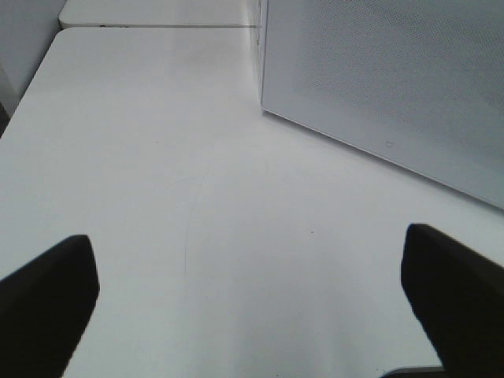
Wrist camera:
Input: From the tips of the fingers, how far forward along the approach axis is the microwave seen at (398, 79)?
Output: Roughly 0.290m.
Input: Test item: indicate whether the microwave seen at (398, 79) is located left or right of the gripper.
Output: Looks like right.
